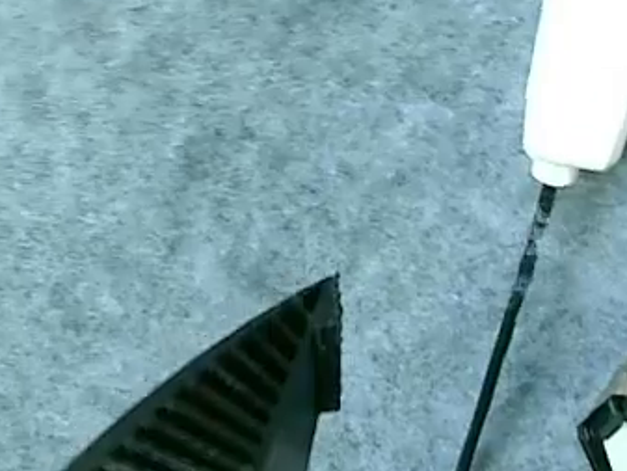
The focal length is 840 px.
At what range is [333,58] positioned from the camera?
183mm

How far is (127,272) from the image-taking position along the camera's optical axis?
8.46 inches

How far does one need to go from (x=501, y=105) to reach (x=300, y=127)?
0.150 feet

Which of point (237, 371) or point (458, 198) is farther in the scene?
point (458, 198)

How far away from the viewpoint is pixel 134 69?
19.0 centimetres

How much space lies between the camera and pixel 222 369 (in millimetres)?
110

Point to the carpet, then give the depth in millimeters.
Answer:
[71, 77], 193 millimeters

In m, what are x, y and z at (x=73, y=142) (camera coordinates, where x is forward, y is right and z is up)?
(0.201, -0.055, 0.022)

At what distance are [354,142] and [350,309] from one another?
0.045 m

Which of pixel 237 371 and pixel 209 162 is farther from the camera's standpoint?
pixel 209 162

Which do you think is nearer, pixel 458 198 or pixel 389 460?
pixel 458 198

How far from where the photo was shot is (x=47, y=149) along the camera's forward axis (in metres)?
0.202

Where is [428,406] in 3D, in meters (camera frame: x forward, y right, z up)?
(0.221, 0.030, -0.045)

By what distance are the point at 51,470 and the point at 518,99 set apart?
0.167m

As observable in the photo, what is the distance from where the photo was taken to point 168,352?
224 millimetres

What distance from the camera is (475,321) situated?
0.208 metres

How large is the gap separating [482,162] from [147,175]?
0.258 ft

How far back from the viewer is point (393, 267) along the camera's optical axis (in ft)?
0.669
